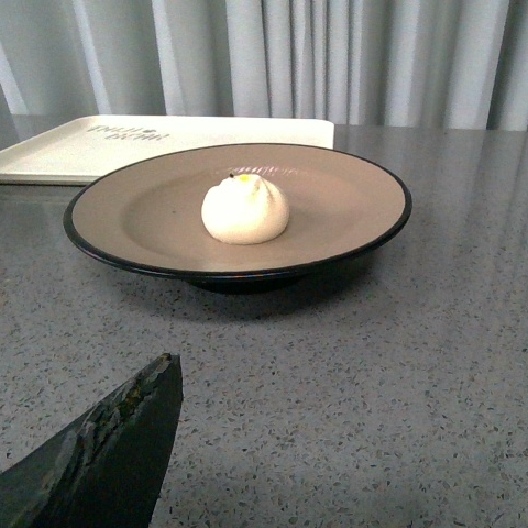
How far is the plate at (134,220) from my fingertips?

Around 24.7cm.

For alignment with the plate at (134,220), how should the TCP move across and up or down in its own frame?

Left 13.3cm / down 5.2cm.

